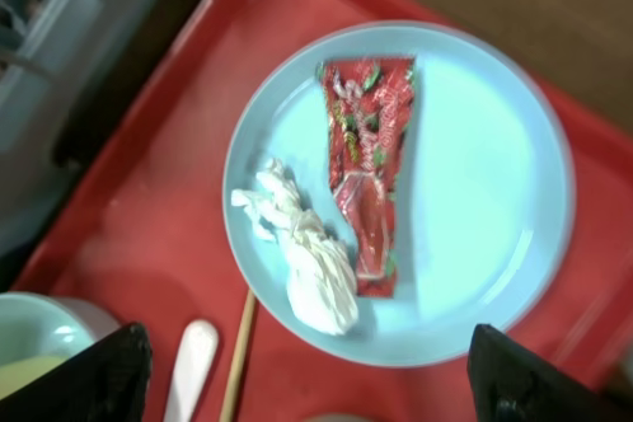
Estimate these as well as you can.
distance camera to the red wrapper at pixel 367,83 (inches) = 9
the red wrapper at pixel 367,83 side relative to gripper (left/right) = right
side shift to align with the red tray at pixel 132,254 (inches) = left 4
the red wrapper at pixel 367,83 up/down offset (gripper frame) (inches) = up 1
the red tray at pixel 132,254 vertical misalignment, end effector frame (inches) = down 3
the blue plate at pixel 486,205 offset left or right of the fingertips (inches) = right 4
